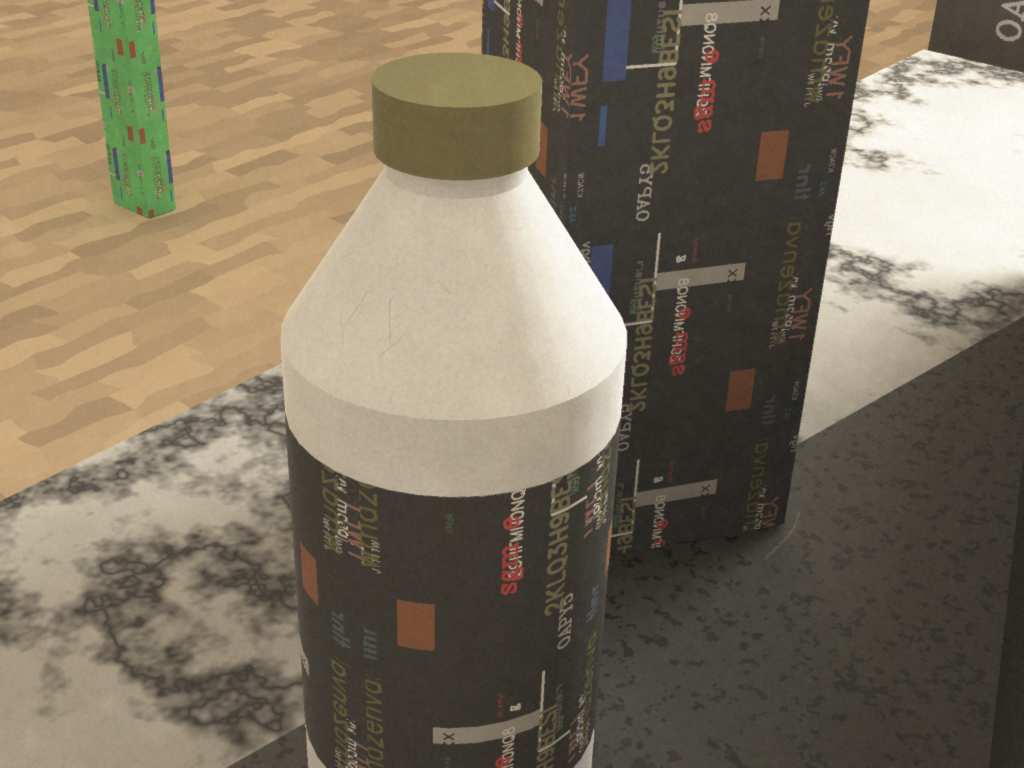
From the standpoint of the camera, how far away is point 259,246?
7.903 ft

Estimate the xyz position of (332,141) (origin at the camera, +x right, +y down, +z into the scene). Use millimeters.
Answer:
(-376, -507, 2856)

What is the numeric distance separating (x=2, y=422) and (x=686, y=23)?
5.770 feet

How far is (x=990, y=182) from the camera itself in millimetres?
642

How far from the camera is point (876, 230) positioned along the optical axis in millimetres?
591

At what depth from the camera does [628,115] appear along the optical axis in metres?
0.320

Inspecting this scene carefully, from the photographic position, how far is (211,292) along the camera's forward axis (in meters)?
2.253

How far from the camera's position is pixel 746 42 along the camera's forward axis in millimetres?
320

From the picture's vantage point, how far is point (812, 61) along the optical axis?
12.92 inches

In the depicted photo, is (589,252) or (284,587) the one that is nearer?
(589,252)

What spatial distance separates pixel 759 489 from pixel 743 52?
0.132 metres

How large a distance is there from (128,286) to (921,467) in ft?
6.534

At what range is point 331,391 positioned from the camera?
0.796ft

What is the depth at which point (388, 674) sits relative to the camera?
0.884ft

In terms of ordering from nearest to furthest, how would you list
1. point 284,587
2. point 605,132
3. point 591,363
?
point 591,363 < point 605,132 < point 284,587

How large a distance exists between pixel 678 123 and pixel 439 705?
147mm

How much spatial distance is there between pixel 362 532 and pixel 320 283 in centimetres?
4.7

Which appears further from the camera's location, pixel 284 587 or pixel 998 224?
pixel 998 224

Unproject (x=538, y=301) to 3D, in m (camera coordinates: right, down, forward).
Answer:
(0.005, -0.015, 0.242)

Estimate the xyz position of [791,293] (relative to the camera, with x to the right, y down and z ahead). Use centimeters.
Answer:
(7.4, -2.4, 36.1)

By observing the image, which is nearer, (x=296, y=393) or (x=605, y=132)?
(x=296, y=393)

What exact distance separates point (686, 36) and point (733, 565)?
15.2cm

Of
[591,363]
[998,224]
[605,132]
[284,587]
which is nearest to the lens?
[591,363]
